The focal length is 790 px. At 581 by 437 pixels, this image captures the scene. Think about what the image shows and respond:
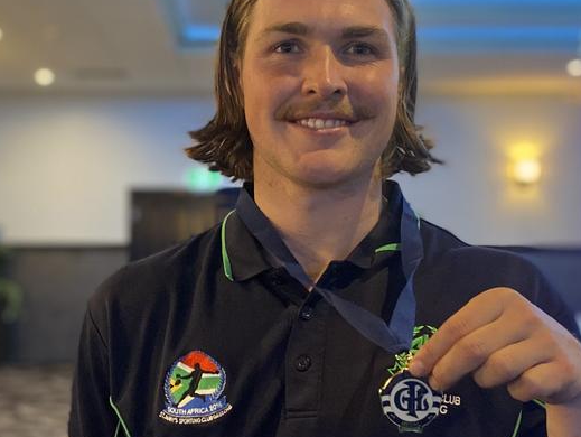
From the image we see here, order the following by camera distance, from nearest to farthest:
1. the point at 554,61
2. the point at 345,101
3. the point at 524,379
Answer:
the point at 524,379, the point at 345,101, the point at 554,61

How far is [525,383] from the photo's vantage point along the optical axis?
0.70m

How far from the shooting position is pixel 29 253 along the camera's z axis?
7.50m

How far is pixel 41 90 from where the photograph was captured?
731 centimetres

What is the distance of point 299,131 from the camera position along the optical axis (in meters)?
0.90

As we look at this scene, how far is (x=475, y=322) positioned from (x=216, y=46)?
615 mm

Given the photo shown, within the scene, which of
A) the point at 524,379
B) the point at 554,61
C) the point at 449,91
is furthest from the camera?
the point at 449,91

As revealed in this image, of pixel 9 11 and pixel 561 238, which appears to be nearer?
pixel 9 11

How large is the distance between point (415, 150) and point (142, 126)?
21.7 feet

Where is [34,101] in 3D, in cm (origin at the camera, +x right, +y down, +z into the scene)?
(-243, -111, 749)

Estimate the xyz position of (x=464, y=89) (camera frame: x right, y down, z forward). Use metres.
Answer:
(1.52, -1.13, 6.84)

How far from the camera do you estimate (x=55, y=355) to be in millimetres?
7482

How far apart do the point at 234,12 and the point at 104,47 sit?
16.2ft

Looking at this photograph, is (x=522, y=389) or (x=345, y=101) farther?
(x=345, y=101)

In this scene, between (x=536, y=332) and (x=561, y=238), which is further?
(x=561, y=238)

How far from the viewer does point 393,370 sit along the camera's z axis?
0.89 m

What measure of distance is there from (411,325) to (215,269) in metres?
0.25

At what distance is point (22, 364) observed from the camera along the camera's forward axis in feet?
24.0

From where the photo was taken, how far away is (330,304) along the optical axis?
898 millimetres

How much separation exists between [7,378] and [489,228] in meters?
4.39

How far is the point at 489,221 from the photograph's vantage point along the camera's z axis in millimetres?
7002

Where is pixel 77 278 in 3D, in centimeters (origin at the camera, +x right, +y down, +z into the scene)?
(-202, 57, 750)

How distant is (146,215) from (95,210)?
5462 millimetres
